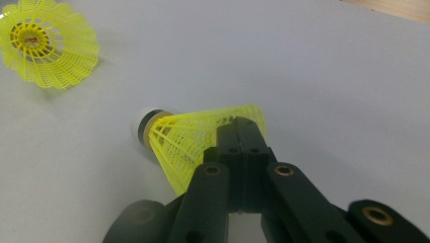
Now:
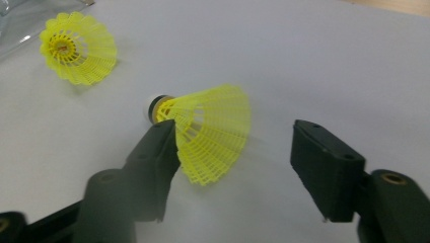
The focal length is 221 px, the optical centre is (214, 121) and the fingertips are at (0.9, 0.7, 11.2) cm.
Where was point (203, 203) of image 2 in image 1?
out of view
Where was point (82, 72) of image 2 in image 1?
[55, 71]
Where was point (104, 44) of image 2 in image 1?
[84, 38]
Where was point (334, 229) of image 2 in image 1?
out of view
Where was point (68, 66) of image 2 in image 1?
[37, 63]
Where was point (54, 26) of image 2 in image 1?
[16, 14]
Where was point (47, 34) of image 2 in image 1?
[6, 24]
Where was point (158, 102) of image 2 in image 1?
[153, 118]
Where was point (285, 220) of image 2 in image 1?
out of view
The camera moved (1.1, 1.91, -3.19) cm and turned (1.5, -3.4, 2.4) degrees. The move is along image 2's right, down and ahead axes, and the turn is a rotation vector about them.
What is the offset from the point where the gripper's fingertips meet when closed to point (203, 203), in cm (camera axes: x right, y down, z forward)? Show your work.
In image 1: out of view, so can't triangulate
Depth by eye: about 14.7 cm
Right of the camera = (x - centre x) * depth / focal length = (203 - 214) * 14.7 / 221 = -0.7 cm
Down from the camera = (y - centre y) * depth / focal length = (203 - 121) * 14.7 / 221 = 5.5 cm
Offset = (right, down, depth) - fingertips = (-0.7, 5.5, 14.7) - (0.9, 0.7, 11.2) = (-1.6, 4.8, 3.5) cm
If I closed now, would that point be between the fingertips? no
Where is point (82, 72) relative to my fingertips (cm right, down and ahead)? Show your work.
In image 1: (55, 71)
Lens distortion: small
Corrected for the turn = (55, 71) rotated by (-1.5, 3.4, -2.4) degrees = (73, 85)
Parallax in y = 85 - 72 = 13 px
Pixels from centre = 85 - 121 = -36 px
Depth = (focal length * move down - pixels from centre * move ahead) / parallax = (221 * 1.91 - (-36) * (-3.19)) / 13 = (422.11 - 114.84) / 13 = 307.27 / 13 = 23.6 cm
Right of the camera = (x - centre x) * depth / focal length = (82 - 214) * 23.6 / 221 = -14.1 cm
Down from the camera = (y - centre y) * depth / focal length = (72 - 121) * 23.6 / 221 = -5.2 cm
Offset = (right, down, depth) - fingertips = (-14.1, -5.2, 23.6) - (0.9, 0.7, 11.2) = (-15.0, -5.9, 12.4) cm
If I closed now, would that point be between the fingertips? no
